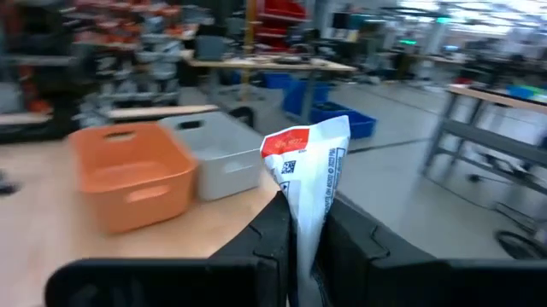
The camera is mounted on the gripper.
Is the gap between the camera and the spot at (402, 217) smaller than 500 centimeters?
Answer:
yes
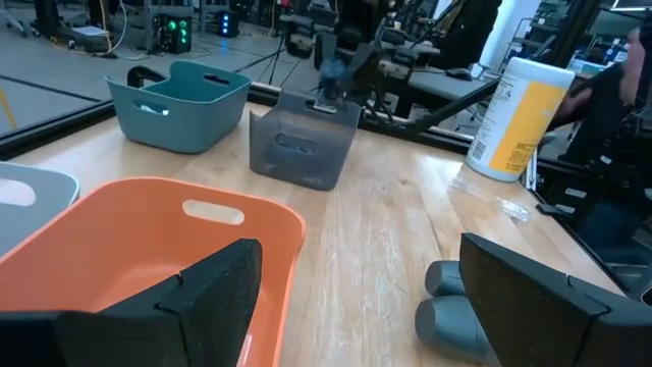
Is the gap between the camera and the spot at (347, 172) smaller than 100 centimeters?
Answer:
yes
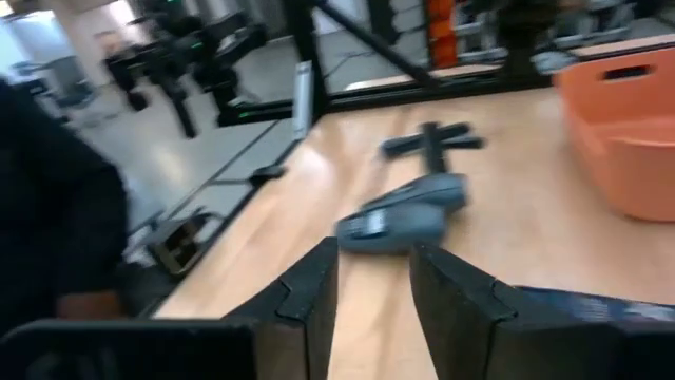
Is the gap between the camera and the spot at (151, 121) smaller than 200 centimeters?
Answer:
no
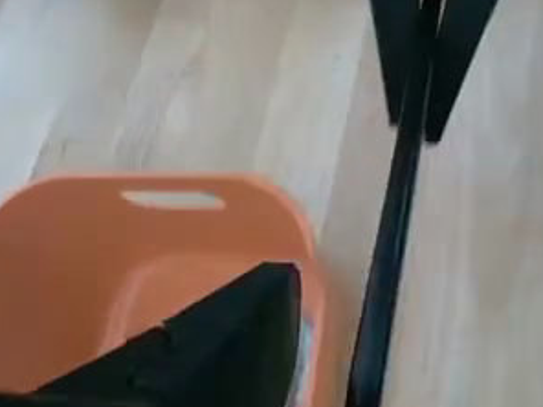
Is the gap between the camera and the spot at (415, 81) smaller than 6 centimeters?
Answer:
no
